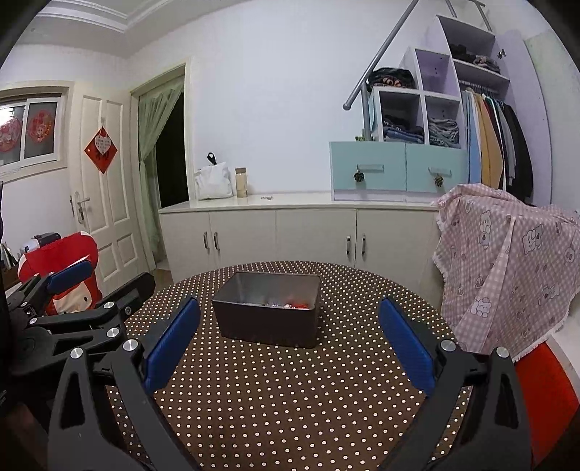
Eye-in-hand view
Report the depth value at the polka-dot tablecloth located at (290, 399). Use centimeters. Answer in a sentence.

The camera sees the polka-dot tablecloth located at (290, 399) at a depth of 19.4 centimeters.

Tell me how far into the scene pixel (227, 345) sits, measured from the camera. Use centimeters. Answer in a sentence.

From where the picture was taken, pixel (227, 345) is about 28.1 centimeters away.

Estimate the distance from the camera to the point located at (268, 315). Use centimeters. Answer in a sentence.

The camera's distance to the point located at (268, 315) comes out to 27.2 centimeters.

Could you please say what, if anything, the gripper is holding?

The gripper is not holding anything.

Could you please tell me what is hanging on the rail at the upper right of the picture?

Clothes

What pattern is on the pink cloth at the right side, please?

Cartoon-like animal figures

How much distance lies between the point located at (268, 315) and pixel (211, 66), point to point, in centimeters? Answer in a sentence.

The straight-line distance between the point located at (268, 315) and pixel (211, 66) is 182.4 centimeters.

